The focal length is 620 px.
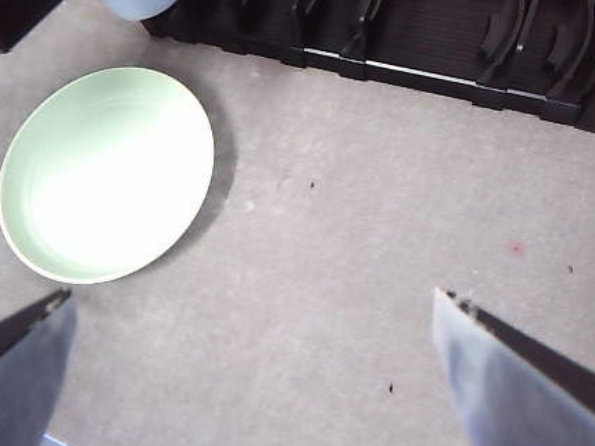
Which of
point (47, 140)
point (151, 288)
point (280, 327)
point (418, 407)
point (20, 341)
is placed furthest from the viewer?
point (47, 140)

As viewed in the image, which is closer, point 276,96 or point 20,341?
point 20,341

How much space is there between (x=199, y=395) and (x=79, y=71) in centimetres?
33.3

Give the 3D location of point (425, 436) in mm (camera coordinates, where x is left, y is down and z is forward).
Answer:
(-84, 142, 432)

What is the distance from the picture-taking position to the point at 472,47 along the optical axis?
503 mm

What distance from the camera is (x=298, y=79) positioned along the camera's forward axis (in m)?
0.539

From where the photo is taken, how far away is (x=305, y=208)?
50.0cm

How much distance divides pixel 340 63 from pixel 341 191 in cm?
11.0

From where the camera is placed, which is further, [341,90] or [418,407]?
[341,90]

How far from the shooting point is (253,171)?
52.1 cm

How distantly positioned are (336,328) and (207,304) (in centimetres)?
10.4

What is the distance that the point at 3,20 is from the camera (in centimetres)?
37.6

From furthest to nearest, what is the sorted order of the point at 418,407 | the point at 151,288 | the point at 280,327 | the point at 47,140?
the point at 47,140, the point at 151,288, the point at 280,327, the point at 418,407

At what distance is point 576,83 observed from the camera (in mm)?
459

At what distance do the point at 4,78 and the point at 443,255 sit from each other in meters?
0.458

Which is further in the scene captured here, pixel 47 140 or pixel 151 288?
pixel 47 140

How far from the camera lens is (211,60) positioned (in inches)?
22.24

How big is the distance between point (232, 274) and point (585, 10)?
1.098ft

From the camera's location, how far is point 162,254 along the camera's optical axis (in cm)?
51.4

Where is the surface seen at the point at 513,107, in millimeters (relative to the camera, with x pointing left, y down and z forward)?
(-166, -90, 487)

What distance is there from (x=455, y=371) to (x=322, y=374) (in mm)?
339

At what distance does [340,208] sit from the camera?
19.45 inches

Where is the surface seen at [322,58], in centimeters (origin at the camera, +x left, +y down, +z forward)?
(-2.1, -13.8, 52.0)
